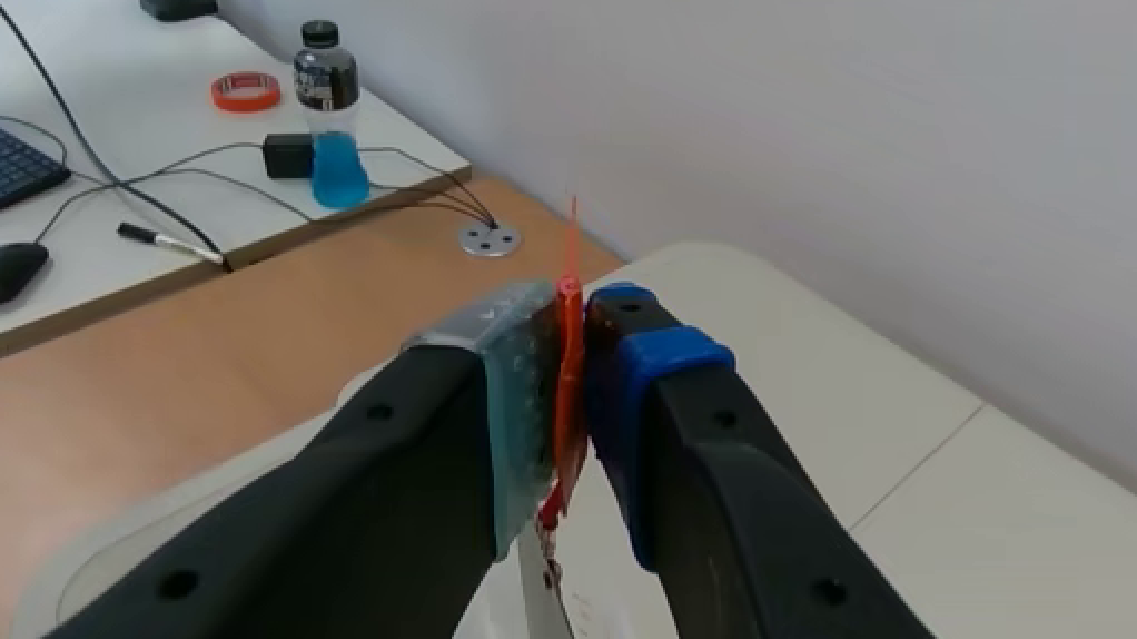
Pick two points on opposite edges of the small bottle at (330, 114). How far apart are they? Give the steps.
True size ≈ 23.3 cm
Endpoints: (321, 20), (340, 208)
Size in the image = √((340 − 321)² + (208 − 20)²) = 189 px
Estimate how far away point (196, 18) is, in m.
1.481
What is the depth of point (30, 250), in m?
0.933
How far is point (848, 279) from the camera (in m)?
0.833
